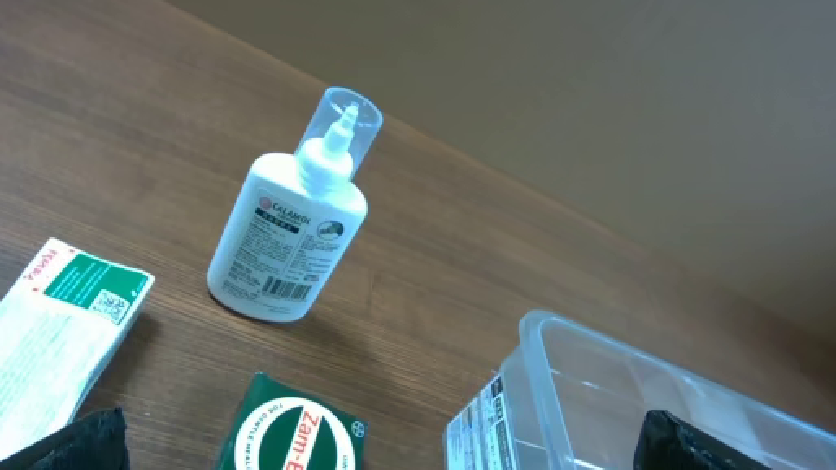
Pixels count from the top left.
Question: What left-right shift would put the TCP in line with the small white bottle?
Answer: Left 1.7 in.

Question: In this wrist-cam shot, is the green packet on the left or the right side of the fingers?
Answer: Left.

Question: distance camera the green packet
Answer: 9.1 in.

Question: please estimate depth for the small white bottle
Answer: 10.2 in.

